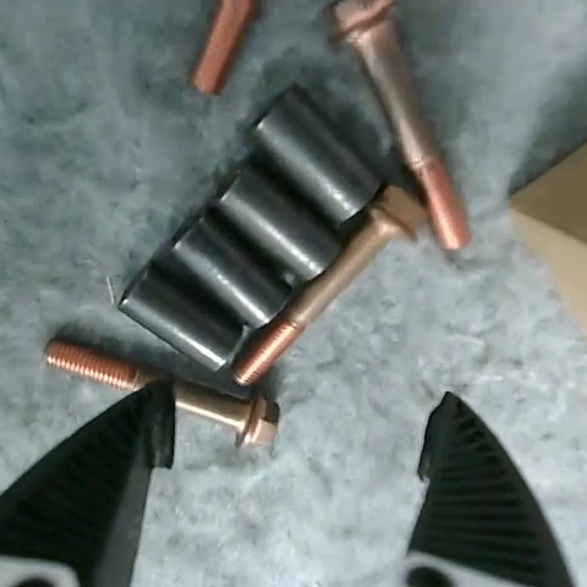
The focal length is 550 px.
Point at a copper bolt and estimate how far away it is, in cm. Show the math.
Position in the image: (395, 217)
Endpoints: (250, 383), (412, 198)
Apparent size = sqrt((412 - 250)^2 + (383 - 198)^2) = 246 px
Actual size: about 7.3 cm
Distance = focal length * actual size / apparent size = 550 * 7.3 / 246 = 16.3 cm
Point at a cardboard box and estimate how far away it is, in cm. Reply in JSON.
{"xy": [553, 210], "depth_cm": 13.9}
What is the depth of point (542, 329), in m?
0.175
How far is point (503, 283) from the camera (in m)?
0.169
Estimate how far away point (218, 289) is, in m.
0.154
